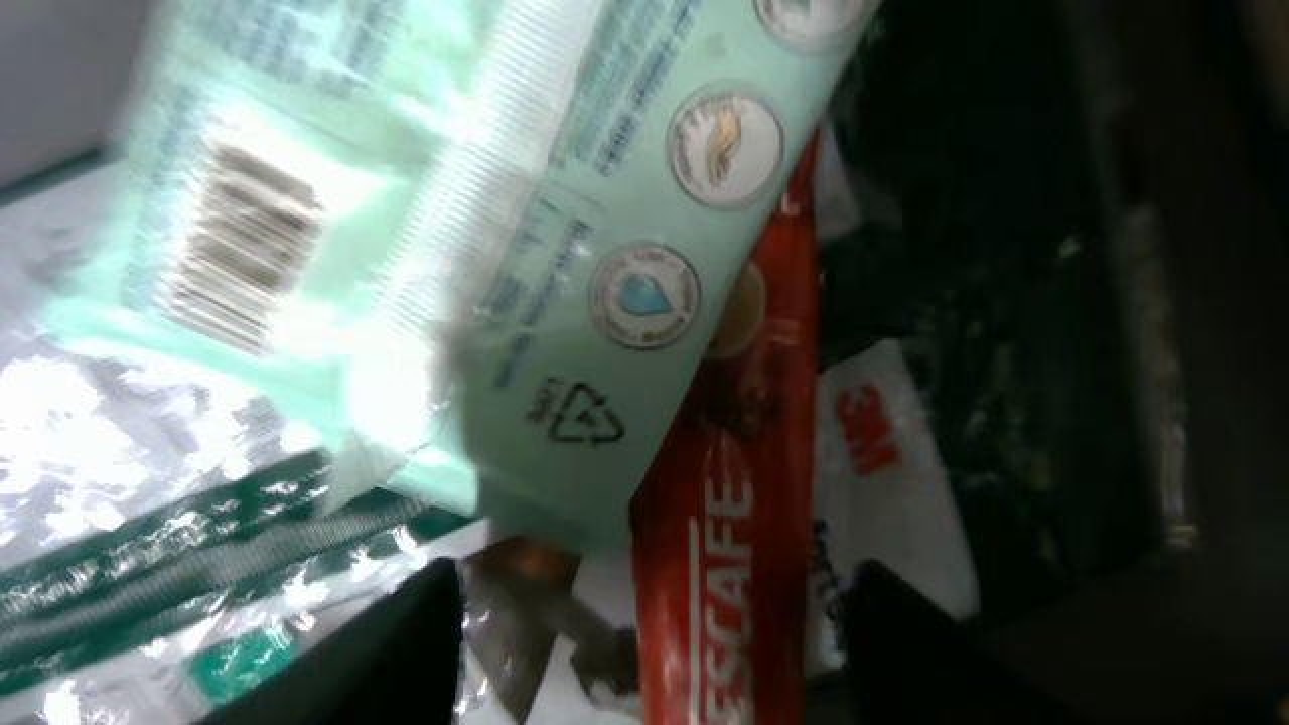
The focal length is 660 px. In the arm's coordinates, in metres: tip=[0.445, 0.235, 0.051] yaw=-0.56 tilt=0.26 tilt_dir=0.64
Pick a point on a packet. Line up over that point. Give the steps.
Packet: at (722, 500)
Going straight down, the gripper lands at: (642, 589)
Offset right in the picture ≈ 0.011 m
Offset up in the picture ≈ 0.015 m
Picture right, in the arm's axes = (cos(yaw), sin(yaw)) = (cos(-0.56), sin(-0.56)) = (0.847, -0.531)
Picture up, in the arm's axes = (-sin(yaw), cos(yaw)) = (0.531, 0.847)
Move = offset right × picture right + offset up × picture up = 0.011 × (0.847, -0.531) + 0.015 × (0.531, 0.847) = (0.017, 0.007) m
Goal = tip + move = (0.445, 0.235) + (0.017, 0.007) = (0.462, 0.242) m
Distance to move = √(0.017² + 0.007²) = 0.018 m
Already lined up (within 0.02 m)? 0.018 < 0.02, so yes
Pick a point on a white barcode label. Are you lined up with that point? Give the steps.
White barcode label: at (252, 230)
Going straight down, the gripper lands at: (642, 589)
Offset right in the picture ≈ -0.047 m
Offset up in the picture ≈ 0.052 m
Picture right, in the arm's axes = (cos(yaw), sin(yaw)) = (cos(-0.56), sin(-0.56)) = (0.847, -0.531)
Picture up, in the arm's axes = (-sin(yaw), cos(yaw)) = (0.531, 0.847)
Move = offset right × picture right + offset up × picture up = -0.047 × (0.847, -0.531) + 0.052 × (0.531, 0.847) = (-0.012, 0.069) m
Goal = tip + move = (0.445, 0.235) + (-0.012, 0.069) = (0.433, 0.304) m
Distance to move = √((-0.012)² + 0.069²) = 0.070 m
Lined up (within 0.02 m)? 0.070 ≥ 0.02, so no
